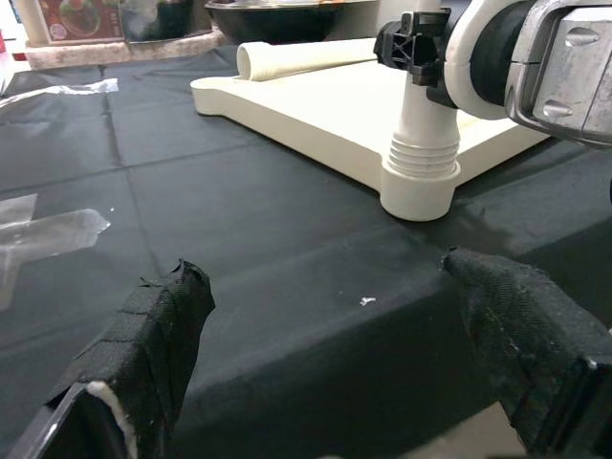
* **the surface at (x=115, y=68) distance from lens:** 739 mm
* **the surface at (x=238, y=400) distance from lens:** 182 mm
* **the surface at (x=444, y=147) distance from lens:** 256 mm
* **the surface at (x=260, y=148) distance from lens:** 411 mm
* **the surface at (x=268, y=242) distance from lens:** 271 mm
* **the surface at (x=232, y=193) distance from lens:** 330 mm
